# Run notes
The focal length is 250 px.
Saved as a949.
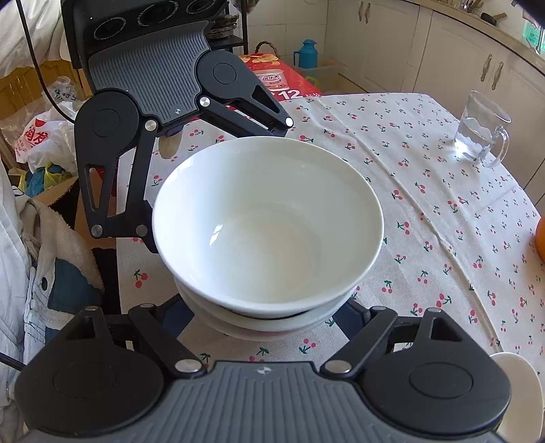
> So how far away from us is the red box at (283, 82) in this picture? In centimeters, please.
44.7 centimeters
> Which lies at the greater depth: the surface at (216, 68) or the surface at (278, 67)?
the surface at (278, 67)
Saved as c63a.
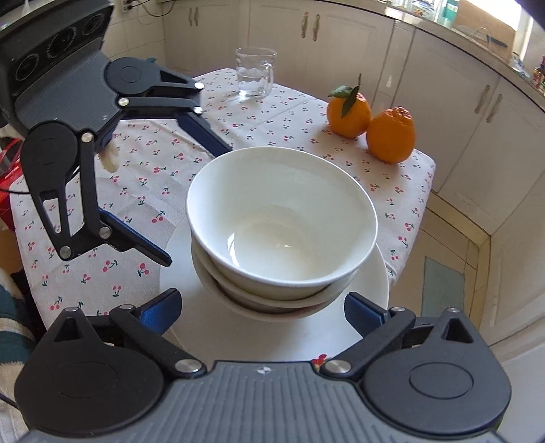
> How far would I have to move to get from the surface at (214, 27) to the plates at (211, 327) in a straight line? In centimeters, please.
164.4 centimeters
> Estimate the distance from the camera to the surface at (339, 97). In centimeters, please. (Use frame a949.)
36.4 centimeters
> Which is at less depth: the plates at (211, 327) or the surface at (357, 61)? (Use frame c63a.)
the plates at (211, 327)
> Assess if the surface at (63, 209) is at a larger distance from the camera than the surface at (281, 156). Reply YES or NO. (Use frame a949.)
YES
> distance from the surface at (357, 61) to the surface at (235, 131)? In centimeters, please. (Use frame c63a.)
88.7 centimeters
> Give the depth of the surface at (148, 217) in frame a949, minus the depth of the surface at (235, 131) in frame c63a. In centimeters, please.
-23.8 centimeters
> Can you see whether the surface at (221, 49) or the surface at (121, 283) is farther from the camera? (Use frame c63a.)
the surface at (221, 49)
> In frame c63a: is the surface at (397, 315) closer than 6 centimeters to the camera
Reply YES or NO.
NO
